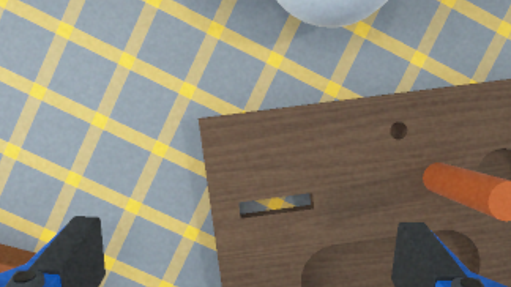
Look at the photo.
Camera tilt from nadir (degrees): 5
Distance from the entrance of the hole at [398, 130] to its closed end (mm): 6
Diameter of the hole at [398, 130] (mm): 9
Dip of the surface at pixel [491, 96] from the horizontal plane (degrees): 0
